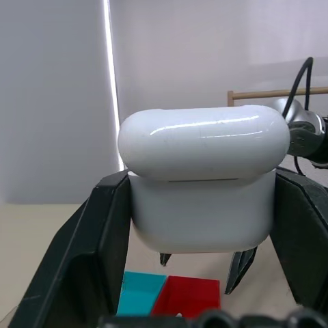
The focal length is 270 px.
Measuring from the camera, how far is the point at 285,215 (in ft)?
0.266

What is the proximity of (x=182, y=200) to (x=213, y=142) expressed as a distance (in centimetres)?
2.3

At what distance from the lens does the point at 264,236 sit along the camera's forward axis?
0.088m

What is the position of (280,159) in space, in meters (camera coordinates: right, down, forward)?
(0.034, -0.001, 0.076)

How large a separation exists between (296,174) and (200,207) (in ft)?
0.108

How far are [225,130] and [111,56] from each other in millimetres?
1047

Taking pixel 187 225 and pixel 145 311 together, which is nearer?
pixel 187 225

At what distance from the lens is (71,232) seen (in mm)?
66

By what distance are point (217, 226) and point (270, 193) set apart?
0.020 meters

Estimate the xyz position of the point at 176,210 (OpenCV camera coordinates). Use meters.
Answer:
(0.004, 0.015, 0.087)

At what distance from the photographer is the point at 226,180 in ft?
0.272

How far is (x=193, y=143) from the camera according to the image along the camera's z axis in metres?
0.073

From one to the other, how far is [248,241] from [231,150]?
0.033 m

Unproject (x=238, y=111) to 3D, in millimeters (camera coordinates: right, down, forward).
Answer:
(22, -16, 78)

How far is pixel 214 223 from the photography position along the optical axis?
8.6cm

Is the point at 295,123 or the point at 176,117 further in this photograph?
the point at 295,123

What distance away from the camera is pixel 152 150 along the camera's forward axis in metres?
0.074

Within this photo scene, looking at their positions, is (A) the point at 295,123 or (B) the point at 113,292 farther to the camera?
(A) the point at 295,123

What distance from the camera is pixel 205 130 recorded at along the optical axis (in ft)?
0.242

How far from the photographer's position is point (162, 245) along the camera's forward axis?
91 mm

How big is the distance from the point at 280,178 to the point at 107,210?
55 mm
